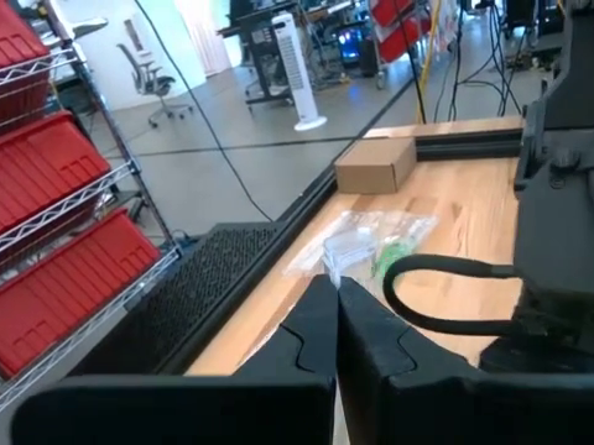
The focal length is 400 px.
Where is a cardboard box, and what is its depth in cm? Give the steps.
Location: (374, 167)
Endpoints: (336, 168), (413, 164)
Span in pixels = sqrt((413 - 336)^2 + (168 - 164)^2) = 77 px
Real span: about 13.1 cm
Depth = focal length * real span / span in pixels = 400 * 13.1 / 77 = 68.1 cm
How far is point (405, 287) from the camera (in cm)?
45.0
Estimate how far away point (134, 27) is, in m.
4.83
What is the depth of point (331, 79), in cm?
420.4
